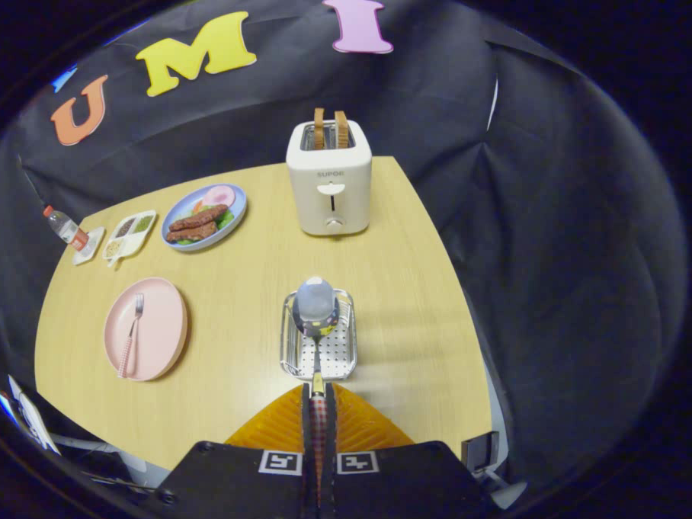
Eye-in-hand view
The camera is 33 cm above the table.
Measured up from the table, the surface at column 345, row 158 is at 17 cm.
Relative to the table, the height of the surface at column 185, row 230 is 3 cm.
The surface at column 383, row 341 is 0 cm above the table.
